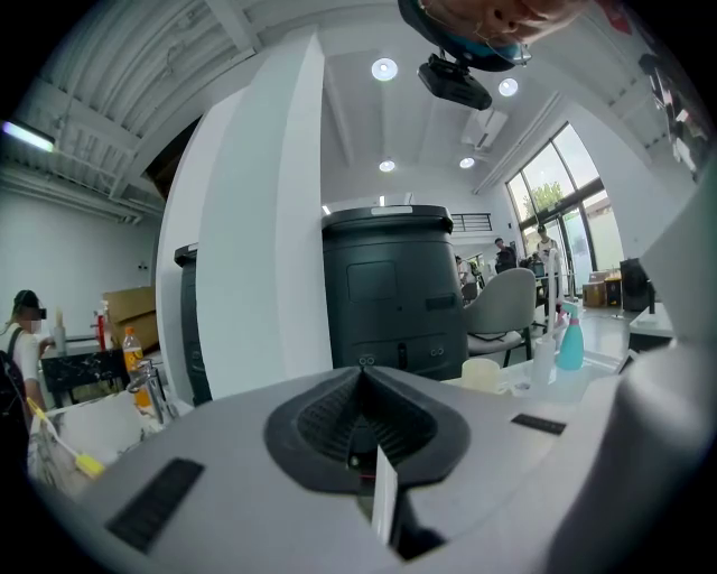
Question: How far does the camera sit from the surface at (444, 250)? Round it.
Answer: 53 cm, roughly.

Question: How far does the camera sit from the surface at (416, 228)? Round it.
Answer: 52 cm, roughly.

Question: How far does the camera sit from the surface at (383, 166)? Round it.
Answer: 440 cm, roughly.

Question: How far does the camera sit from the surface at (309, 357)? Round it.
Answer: 31 cm, roughly.

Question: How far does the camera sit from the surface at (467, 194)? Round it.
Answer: 490 cm, roughly.

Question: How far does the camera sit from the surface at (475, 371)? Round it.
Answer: 30 cm, roughly.

